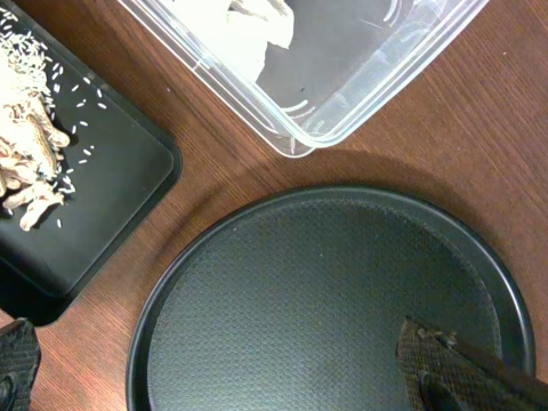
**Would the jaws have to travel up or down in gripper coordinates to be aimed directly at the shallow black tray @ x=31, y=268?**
Down.

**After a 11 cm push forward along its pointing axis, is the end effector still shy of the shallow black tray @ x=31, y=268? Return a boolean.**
True

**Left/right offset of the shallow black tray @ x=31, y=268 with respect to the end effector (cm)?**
16.6 cm to the left.

